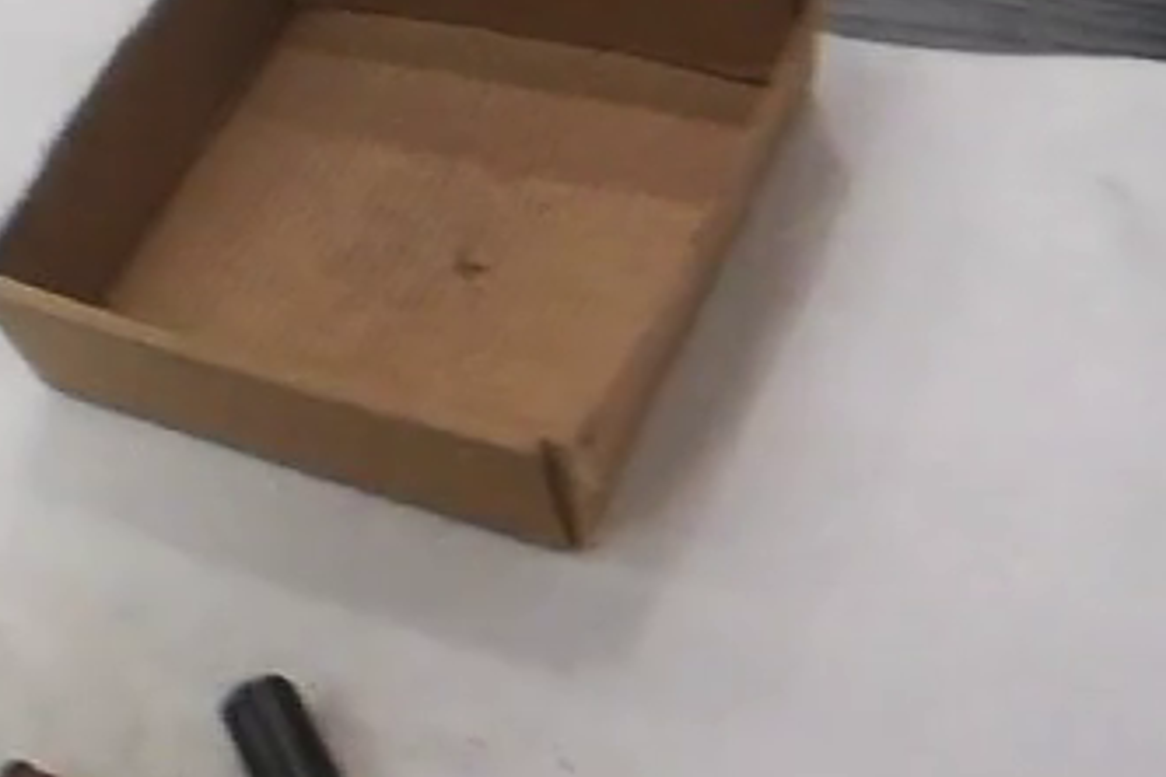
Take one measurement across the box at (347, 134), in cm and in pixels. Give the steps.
True size ≈ 16.5 cm
Edges: (112, 58), (725, 257)
Apparent size = sqrt((725 - 112)^2 + (257 - 58)^2) = 644 px
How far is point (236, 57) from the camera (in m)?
0.470
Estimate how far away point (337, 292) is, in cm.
43.1
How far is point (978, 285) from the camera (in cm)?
39.0
